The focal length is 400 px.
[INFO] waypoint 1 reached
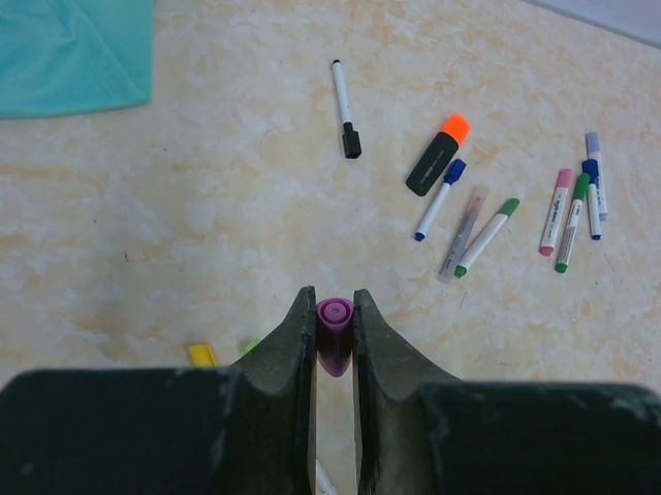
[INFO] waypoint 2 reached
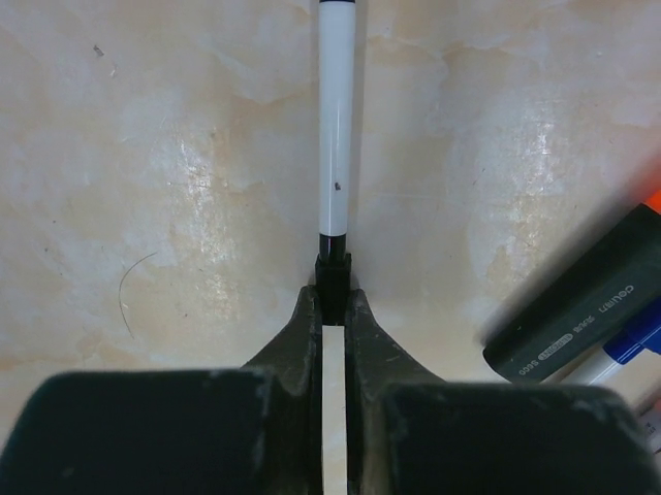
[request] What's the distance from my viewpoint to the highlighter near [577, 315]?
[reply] About 13.0 centimeters.
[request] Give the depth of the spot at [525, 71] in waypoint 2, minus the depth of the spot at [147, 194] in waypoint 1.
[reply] -19.3 centimeters.
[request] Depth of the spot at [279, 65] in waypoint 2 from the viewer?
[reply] About 12.0 centimeters.
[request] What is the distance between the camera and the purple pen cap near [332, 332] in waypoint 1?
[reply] About 12.3 centimeters.
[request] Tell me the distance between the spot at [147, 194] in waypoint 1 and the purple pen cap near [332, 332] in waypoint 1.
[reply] About 24.4 centimeters.
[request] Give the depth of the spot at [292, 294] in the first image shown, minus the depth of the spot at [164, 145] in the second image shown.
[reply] 19.6 centimeters.
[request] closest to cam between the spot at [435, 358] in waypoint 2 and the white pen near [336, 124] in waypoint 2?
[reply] The white pen near [336, 124] in waypoint 2.
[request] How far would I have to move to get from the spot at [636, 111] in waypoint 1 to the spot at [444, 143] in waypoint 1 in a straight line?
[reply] About 38.7 centimeters.
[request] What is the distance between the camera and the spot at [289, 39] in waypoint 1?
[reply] About 39.4 centimeters.
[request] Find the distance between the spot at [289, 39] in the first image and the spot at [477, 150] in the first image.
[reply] About 23.2 centimeters.
